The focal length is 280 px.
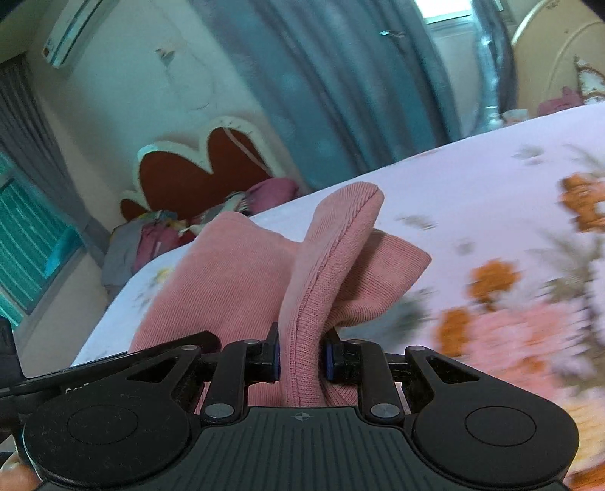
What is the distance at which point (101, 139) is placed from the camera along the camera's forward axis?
5.033 ft

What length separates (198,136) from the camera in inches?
54.31

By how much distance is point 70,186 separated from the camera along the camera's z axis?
1.545 meters

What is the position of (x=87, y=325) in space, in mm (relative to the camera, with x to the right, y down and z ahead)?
(-1540, 458, 1548)

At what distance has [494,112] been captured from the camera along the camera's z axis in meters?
0.860

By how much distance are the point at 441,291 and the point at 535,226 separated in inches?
5.87

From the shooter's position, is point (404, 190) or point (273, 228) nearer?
point (404, 190)

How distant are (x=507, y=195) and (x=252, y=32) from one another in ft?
3.888

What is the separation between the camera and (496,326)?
20.7 cm

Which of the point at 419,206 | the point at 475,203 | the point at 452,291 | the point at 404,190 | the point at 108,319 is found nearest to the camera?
the point at 452,291

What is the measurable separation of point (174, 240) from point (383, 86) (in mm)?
1385

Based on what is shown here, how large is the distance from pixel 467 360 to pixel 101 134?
7.482ft

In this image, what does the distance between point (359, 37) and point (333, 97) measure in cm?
30.7

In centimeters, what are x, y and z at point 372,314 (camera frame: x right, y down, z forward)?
(3.8, 2.9, 14.7)

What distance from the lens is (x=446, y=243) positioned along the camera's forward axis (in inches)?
12.11

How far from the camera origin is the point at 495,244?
26.5 centimetres

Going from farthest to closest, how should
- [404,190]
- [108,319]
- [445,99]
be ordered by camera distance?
[445,99] > [108,319] > [404,190]

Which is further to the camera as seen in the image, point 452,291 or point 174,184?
point 174,184

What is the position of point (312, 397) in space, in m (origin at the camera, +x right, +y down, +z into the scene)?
(0.004, 0.052, 0.098)

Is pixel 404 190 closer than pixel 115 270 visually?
Yes

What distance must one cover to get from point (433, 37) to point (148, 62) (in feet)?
4.730

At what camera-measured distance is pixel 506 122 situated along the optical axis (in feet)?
2.687

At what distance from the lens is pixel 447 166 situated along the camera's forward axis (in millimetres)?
404
